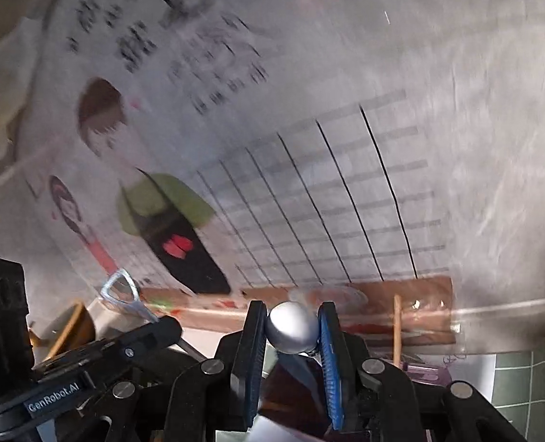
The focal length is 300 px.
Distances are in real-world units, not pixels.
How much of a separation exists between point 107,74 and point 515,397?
0.630 m

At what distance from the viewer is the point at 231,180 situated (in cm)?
32.9

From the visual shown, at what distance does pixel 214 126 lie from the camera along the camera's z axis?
29.4 cm

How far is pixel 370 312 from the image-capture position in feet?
1.154

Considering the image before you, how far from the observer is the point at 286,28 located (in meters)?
0.204

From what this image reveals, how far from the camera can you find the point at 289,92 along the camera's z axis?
0.782ft

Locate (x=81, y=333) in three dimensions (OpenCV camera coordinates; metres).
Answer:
(-0.498, 0.280, 0.603)

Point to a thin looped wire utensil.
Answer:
(120,290)

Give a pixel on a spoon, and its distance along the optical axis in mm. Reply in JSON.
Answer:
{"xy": [293, 325], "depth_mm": 109}

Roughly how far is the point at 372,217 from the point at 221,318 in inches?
15.05

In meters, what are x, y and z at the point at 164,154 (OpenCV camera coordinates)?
(-0.138, -0.086, 0.354)

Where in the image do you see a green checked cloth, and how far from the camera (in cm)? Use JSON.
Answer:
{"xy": [523, 383], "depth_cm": 19.6}

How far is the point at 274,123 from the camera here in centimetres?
26.3

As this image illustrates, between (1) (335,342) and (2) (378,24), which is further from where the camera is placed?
(2) (378,24)

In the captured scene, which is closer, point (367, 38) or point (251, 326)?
point (251, 326)

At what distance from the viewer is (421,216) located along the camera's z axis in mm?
249

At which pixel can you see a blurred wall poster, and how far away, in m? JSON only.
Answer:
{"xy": [341, 101], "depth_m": 0.223}

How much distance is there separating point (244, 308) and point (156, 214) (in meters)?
0.215

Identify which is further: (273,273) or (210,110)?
(273,273)

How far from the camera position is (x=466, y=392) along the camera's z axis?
0.058 m

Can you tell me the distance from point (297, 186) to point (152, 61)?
0.216m
